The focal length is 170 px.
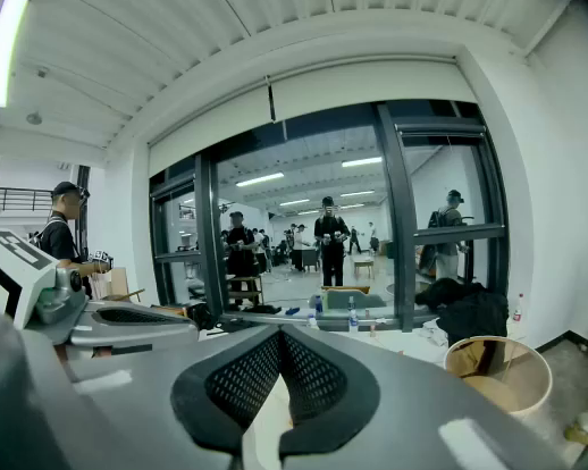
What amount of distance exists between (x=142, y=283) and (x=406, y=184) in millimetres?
2711

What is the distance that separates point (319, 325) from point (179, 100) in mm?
2420

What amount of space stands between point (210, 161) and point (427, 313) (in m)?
2.436

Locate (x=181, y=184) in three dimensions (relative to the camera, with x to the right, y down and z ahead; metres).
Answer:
(-1.181, -0.551, 1.579)

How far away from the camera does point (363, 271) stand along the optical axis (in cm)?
474.8

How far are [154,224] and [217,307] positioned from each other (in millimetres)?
1307

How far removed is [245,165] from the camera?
356.9cm

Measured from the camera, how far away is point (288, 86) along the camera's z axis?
1.209m

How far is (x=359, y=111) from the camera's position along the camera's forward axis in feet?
4.251

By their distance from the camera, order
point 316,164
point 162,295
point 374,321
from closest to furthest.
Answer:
point 374,321
point 162,295
point 316,164

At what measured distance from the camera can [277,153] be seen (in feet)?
10.834

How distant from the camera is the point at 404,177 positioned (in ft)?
3.406

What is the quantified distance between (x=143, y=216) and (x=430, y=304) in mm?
3093

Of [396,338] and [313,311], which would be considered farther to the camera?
[313,311]

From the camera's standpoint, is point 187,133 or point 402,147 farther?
point 187,133

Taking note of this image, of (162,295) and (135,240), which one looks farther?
(162,295)

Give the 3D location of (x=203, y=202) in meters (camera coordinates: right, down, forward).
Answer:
(-0.857, -0.319, 1.511)

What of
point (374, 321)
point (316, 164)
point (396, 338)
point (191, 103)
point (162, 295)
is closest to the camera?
point (396, 338)

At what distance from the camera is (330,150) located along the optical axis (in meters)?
3.352

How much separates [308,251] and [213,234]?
4.345 metres

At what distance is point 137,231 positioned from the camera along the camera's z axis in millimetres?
1553

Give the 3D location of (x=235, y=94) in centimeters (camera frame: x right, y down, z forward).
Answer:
(-52.2, -132.0, 131.7)

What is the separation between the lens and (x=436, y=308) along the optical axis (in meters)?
1.127
